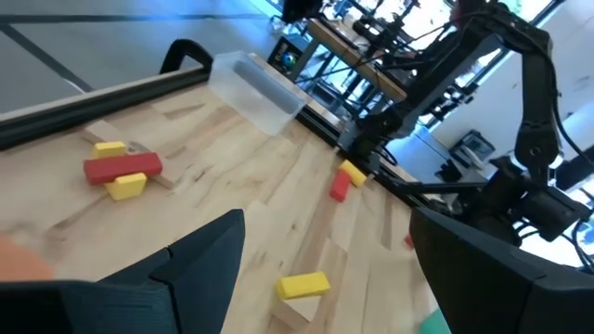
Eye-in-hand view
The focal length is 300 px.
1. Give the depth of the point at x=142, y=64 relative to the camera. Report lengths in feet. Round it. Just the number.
7
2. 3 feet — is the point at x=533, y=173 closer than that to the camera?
Yes
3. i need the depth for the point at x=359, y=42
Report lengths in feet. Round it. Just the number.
7
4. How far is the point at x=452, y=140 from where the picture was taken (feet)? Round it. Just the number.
18
